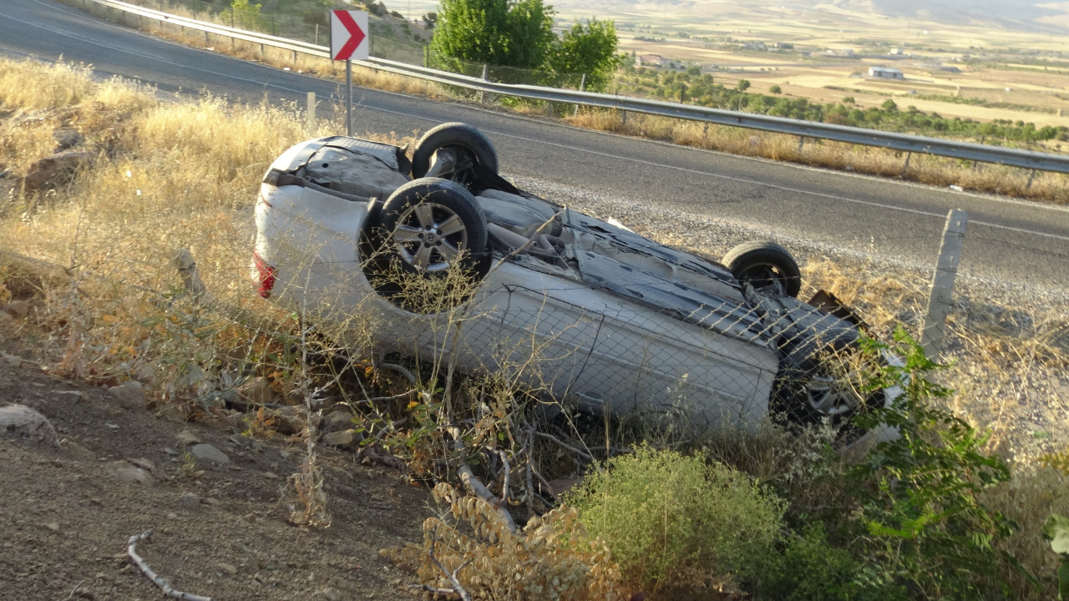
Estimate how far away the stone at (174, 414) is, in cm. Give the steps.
Edge pixels: (155, 414), (189, 414)
True size ~ 17.5 cm
Size in pixels = 189 - 155 = 34 px
Focal length ~ 760 px
Depth = focal length * true size / size in pixels = 760 * 17.5 / 34 = 391.2 cm
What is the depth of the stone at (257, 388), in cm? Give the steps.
Edge pixels: (236, 390), (272, 390)
True size ~ 22.2 cm
Size in pixels = 272 - 236 = 36 px
Depth = focal length * true size / size in pixels = 760 * 22.2 / 36 = 468.7 cm
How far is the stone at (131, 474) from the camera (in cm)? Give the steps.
Edge pixels: (109, 464), (153, 484)
True size ~ 19.2 cm
Size in pixels = sqrt((153 - 109)**2 + (484 - 464)**2) = 48 px
Depth = focal length * true size / size in pixels = 760 * 19.2 / 48 = 304.0 cm
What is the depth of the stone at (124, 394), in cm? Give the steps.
Edge pixels: (107, 390), (144, 390)
True size ~ 18.6 cm
Size in pixels = 144 - 107 = 37 px
Depth = focal length * true size / size in pixels = 760 * 18.6 / 37 = 382.1 cm
